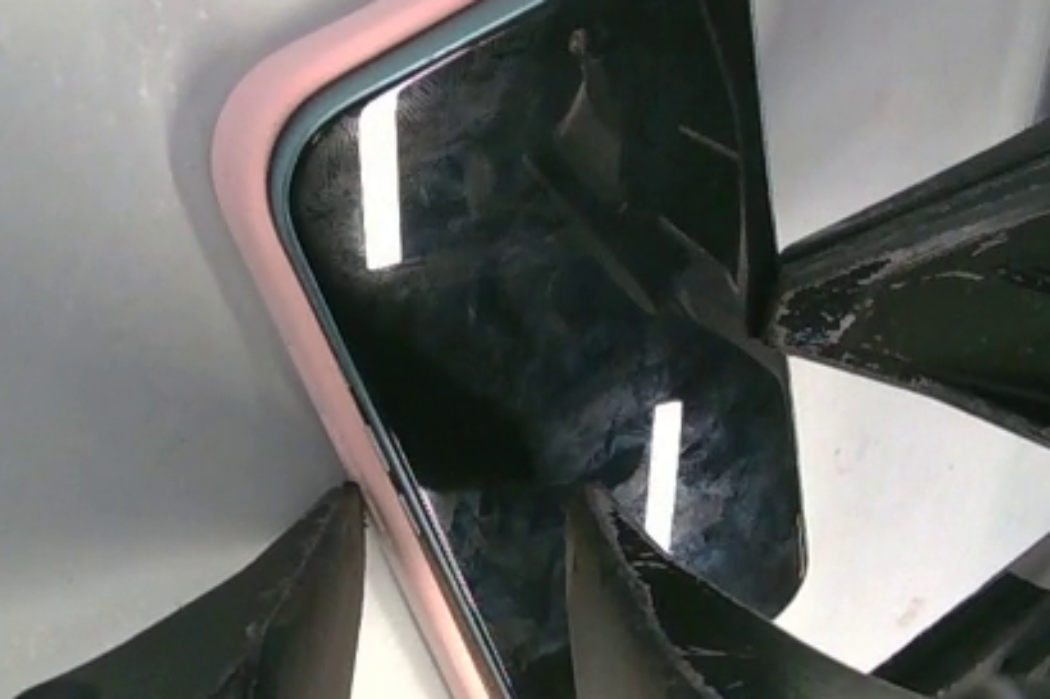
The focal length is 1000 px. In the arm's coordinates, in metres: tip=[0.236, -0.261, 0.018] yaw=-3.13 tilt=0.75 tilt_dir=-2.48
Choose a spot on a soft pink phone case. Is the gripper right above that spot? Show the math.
Soft pink phone case: pixel (293, 75)
Where the gripper would land: (457, 503)
Gap right in the image ≈ -0.019 m
Gap up in the image ≈ 0.063 m
Image right, in the arm's axes = (cos(yaw), sin(yaw)) = (cos(-3.13), sin(-3.13)) = (-1.000, -0.012)
Image up, in the arm's axes = (-sin(yaw), cos(yaw)) = (0.012, -1.000)
Move = gap right × image right + gap up × image up = -0.019 × (-1.000, -0.012) + 0.063 × (0.012, -1.000) = (0.020, -0.063) m
Target = tip + move = (0.236, -0.261) + (0.020, -0.063) = (0.256, -0.324) m
Distance to move = √(0.020² + (-0.063)²) = 0.066 m
Lined up (within 0.02 m)? 0.066 ≥ 0.02, so no
